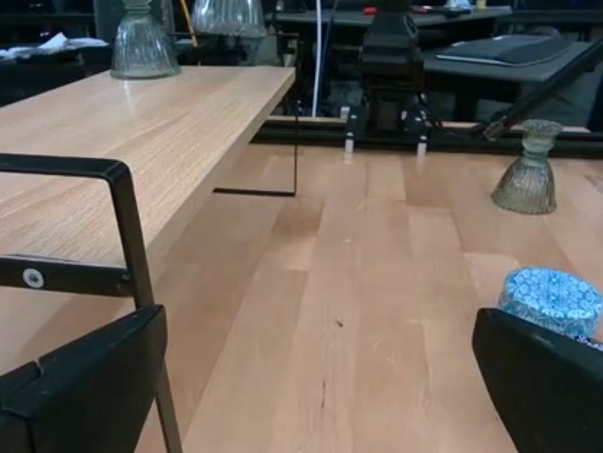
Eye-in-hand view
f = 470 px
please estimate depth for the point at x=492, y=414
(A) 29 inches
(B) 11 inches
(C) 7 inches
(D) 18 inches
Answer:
B
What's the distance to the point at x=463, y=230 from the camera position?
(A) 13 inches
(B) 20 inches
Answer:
B
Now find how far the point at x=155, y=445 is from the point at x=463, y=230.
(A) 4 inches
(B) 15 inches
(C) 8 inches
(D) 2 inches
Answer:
B
